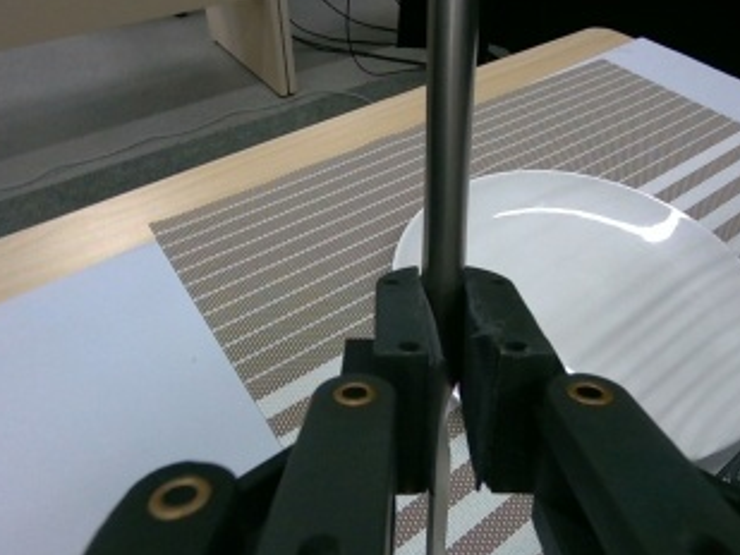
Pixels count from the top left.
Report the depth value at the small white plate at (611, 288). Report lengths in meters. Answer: 0.287m
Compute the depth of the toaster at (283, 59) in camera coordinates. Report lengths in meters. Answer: No toaster in view
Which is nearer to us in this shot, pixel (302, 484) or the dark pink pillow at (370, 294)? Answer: No dark pink pillow in view
